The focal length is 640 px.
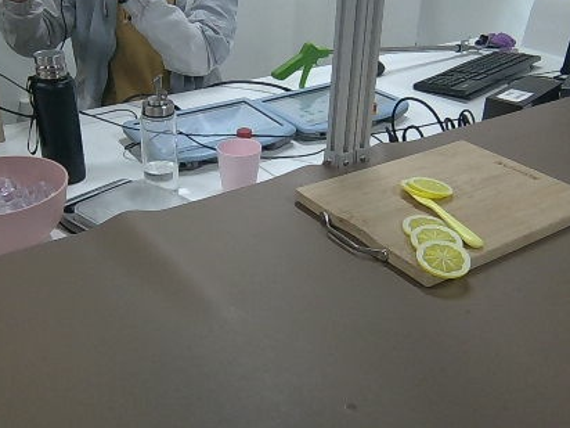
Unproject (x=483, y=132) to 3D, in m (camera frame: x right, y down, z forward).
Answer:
(0.332, -0.138, 1.096)

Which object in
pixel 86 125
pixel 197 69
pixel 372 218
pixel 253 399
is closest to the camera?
pixel 253 399

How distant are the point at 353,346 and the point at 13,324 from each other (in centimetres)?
32.7

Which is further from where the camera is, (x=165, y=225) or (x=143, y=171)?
(x=143, y=171)

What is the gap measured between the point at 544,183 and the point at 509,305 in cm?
28.4

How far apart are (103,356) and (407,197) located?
17.29 inches

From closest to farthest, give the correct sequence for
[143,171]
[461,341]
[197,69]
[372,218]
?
[461,341], [372,218], [143,171], [197,69]

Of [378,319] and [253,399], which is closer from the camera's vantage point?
[253,399]

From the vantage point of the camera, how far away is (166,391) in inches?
21.59

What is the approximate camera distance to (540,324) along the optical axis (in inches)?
25.60

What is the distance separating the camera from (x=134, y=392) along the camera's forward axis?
545 millimetres

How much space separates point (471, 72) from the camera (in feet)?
5.523

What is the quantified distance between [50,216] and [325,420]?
1.722 ft

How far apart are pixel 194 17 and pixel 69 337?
1144 mm

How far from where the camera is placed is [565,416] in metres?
0.546

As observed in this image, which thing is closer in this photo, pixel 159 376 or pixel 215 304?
pixel 159 376

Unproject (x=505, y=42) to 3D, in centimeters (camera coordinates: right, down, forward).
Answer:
(66.7, -52.0, 197.0)

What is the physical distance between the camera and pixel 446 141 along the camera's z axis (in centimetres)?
105.2

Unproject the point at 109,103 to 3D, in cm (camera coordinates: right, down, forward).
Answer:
(-47.6, -30.1, 172.0)

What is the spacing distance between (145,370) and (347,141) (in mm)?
485

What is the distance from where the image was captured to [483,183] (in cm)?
88.7

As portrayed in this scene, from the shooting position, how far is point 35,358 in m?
0.575

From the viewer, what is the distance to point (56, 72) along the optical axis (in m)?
1.023
